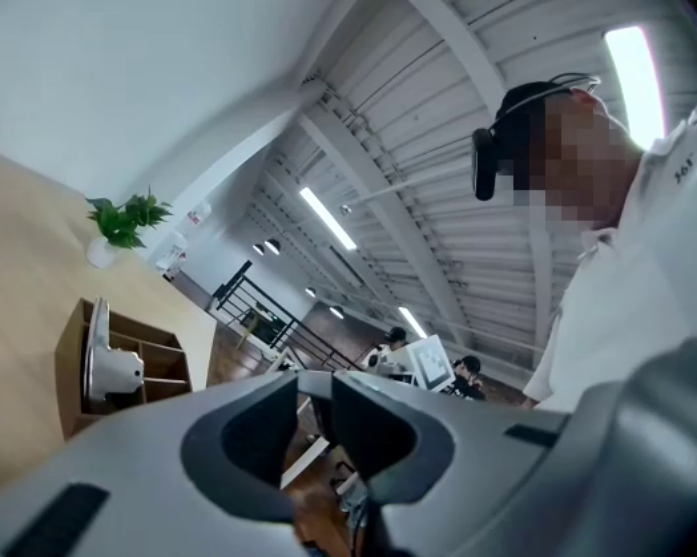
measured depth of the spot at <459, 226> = 220.6 cm.
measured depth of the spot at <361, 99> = 154.4 cm.
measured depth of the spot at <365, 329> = 461.7 cm.
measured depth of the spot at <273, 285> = 414.4 cm.
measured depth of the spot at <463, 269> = 270.8 cm.
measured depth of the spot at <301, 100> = 141.0 cm.
